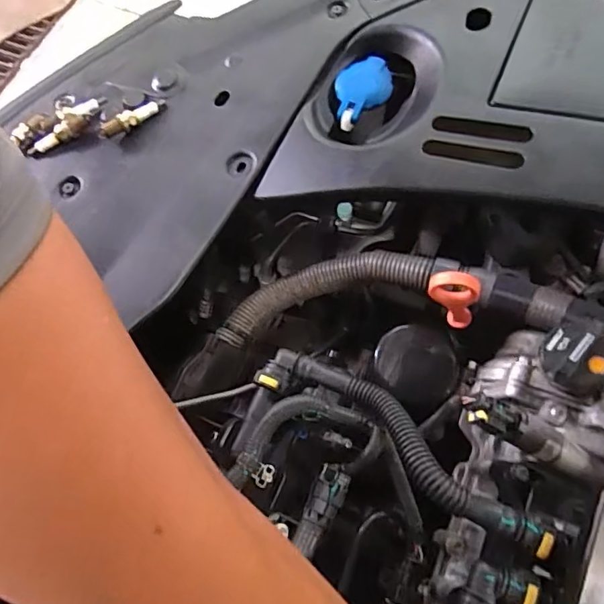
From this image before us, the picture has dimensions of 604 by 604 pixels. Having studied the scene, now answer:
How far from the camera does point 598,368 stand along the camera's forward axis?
35.6cm

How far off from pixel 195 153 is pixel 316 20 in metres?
0.191

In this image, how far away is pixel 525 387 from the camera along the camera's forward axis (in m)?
0.382

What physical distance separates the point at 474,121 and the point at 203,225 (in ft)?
0.813

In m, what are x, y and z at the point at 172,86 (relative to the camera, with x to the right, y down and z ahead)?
(-0.135, -0.225, 0.533)

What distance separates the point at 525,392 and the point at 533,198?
144 millimetres

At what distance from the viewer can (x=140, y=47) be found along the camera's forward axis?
56.9 cm

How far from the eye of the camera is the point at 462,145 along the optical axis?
1.361ft

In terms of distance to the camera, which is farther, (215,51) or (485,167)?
(215,51)

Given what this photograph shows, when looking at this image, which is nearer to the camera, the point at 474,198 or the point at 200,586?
the point at 200,586

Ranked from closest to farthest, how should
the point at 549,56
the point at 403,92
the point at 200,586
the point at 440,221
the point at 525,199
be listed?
1. the point at 200,586
2. the point at 525,199
3. the point at 549,56
4. the point at 403,92
5. the point at 440,221

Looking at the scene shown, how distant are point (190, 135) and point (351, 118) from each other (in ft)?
0.526

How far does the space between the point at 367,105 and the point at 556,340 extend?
0.272 metres

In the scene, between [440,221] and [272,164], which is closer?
[272,164]

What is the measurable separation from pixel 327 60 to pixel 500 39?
161 mm

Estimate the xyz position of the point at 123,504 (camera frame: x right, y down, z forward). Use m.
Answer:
(-0.051, 0.058, 0.146)

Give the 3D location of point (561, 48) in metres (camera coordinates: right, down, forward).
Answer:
(0.213, -0.208, 0.420)

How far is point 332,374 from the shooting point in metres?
0.399

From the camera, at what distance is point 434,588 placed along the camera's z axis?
1.242 feet

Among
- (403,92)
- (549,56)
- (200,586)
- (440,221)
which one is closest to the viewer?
(200,586)

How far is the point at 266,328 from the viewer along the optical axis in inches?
23.20

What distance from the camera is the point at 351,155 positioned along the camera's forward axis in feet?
1.488

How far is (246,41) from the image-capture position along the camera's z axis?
21.60 inches
